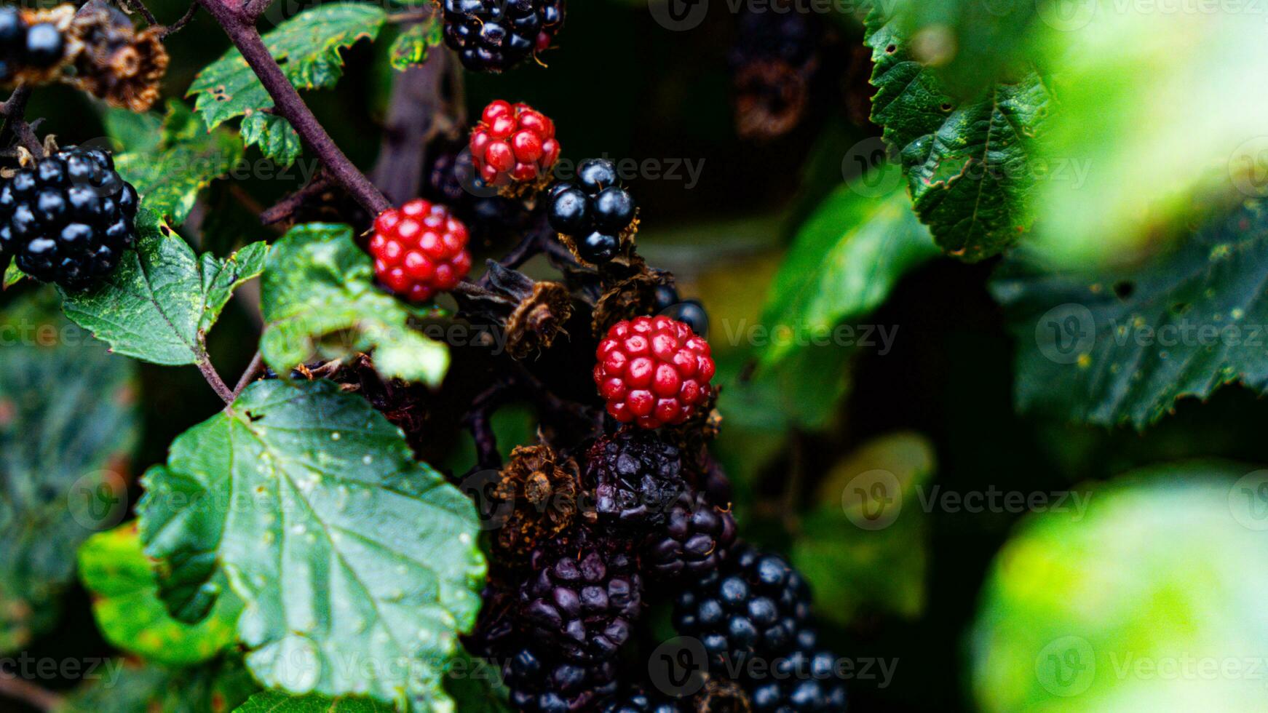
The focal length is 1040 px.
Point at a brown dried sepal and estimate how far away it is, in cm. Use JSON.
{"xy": [534, 499], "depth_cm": 11.5}
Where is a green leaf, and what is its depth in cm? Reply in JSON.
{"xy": [162, 295], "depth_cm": 11.5}
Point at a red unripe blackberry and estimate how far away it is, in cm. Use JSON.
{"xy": [654, 371], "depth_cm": 11.2}
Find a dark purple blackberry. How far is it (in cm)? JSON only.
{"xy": [745, 608], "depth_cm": 12.3}
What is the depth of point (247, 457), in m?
0.11
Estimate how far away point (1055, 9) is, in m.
0.10
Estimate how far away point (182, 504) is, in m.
0.10
